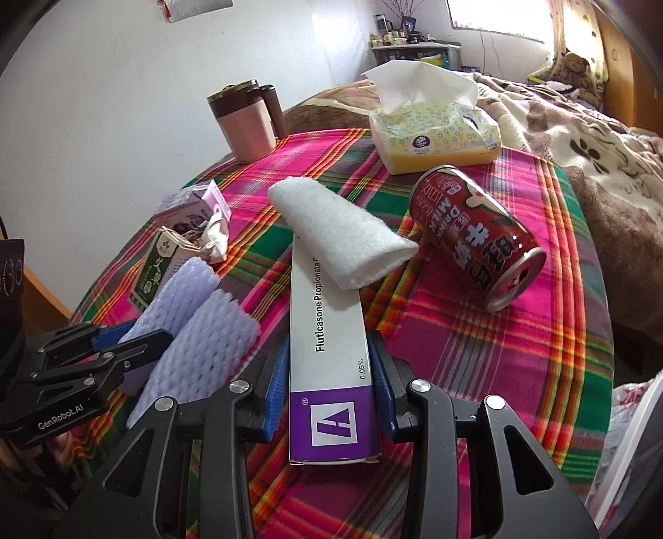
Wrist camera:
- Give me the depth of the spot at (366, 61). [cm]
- 158.6cm
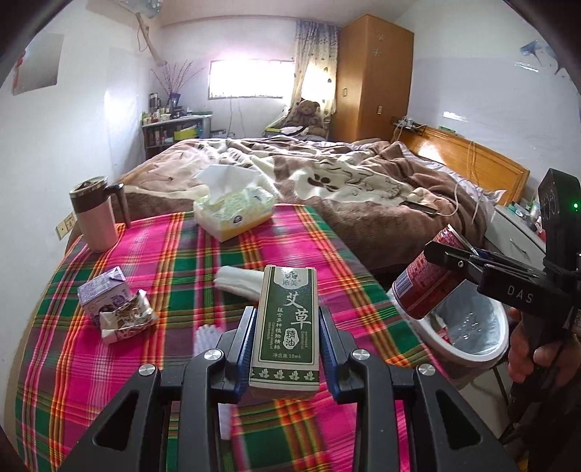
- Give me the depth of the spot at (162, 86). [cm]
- 170.9cm
